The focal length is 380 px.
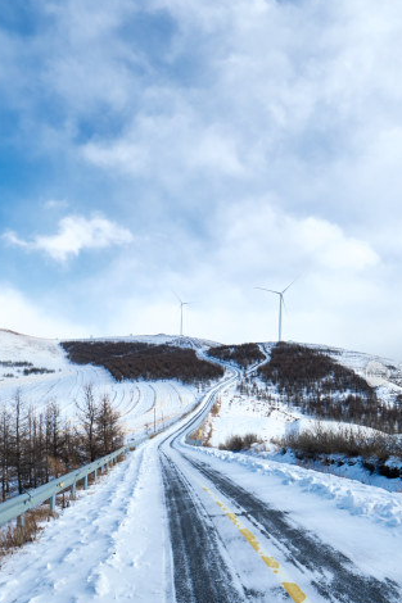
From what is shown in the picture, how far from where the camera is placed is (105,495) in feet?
30.0

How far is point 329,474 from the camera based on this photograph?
34.7 feet

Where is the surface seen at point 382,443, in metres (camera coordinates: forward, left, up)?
(11.00, -5.81, -4.73)

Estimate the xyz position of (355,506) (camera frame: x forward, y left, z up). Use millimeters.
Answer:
(6094, -2828, -3843)

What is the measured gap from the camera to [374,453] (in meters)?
10.4

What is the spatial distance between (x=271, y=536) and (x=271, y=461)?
10.4 metres

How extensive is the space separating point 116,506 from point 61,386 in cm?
7495

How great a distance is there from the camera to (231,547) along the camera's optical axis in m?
4.74

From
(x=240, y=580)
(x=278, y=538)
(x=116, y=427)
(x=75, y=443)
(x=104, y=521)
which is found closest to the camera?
(x=240, y=580)

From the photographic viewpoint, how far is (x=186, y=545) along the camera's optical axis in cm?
494

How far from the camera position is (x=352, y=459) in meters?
10.9

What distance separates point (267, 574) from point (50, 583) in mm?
2528

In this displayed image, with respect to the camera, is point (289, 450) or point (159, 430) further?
point (159, 430)

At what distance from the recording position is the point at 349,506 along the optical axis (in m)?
6.19

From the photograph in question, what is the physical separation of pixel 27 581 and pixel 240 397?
5843cm

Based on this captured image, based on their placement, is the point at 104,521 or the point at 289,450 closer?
the point at 104,521

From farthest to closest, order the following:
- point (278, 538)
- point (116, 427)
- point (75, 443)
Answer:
point (116, 427) → point (75, 443) → point (278, 538)

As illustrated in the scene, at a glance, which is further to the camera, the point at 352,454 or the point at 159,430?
the point at 159,430

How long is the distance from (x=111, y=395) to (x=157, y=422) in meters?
23.7

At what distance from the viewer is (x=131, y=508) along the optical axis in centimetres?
730

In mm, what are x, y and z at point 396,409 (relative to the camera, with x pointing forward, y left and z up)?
(47536, -26627, -15600)

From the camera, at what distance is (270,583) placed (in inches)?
139

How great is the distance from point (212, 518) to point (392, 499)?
3.42 metres
